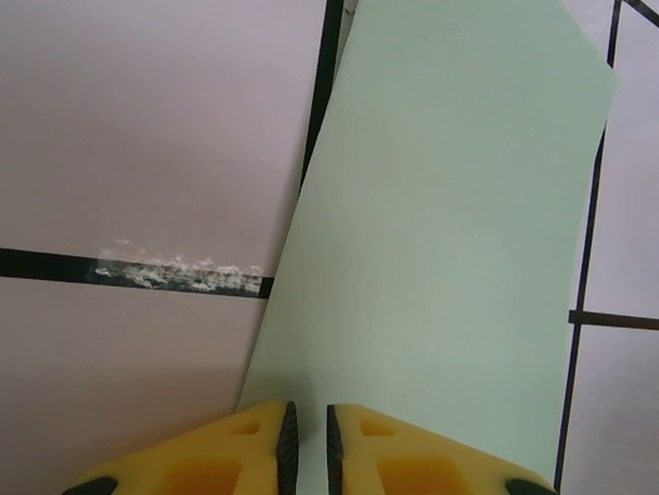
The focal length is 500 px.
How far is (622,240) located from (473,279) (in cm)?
7.2

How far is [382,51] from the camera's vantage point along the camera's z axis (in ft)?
0.338

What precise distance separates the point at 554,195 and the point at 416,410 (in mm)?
72

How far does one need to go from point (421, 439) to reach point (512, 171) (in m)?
0.080

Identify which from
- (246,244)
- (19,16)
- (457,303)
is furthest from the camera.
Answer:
(457,303)

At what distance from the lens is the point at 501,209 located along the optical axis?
0.127m

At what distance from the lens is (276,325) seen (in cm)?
9.3

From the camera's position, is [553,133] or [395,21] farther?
[553,133]

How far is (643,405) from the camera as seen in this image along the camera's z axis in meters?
0.178

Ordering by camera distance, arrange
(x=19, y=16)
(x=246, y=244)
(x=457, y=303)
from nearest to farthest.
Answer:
(x=19, y=16), (x=246, y=244), (x=457, y=303)

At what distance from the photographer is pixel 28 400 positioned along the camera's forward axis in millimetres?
70

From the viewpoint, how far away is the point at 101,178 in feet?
0.242

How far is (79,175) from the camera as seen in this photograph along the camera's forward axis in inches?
2.83

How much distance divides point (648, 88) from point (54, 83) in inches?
6.96

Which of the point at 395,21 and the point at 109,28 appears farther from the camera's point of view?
the point at 395,21

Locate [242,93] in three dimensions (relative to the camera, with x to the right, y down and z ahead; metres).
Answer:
(-0.015, -0.027, 0.086)

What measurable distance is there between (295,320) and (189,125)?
41mm

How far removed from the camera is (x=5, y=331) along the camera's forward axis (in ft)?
0.222

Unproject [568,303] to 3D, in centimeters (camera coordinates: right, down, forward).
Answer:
(7.0, 1.6, 14.8)

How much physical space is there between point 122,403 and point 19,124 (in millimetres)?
45

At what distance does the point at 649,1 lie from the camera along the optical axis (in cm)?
16.4

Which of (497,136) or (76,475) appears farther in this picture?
(497,136)

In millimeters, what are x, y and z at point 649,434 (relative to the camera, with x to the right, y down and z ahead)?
(115, 67, 182)
